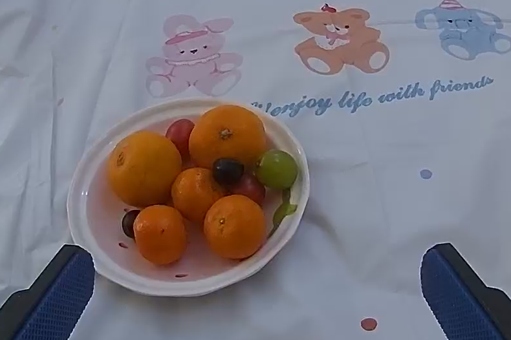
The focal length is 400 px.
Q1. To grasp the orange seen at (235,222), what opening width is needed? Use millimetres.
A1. About 43 millimetres

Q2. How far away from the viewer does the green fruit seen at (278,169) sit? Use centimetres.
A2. About 29 centimetres

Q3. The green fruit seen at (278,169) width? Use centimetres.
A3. About 3 centimetres

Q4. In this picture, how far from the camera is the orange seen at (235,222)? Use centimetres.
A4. About 26 centimetres

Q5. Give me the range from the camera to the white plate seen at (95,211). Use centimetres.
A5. About 31 centimetres

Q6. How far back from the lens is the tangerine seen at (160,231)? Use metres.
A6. About 0.26 metres

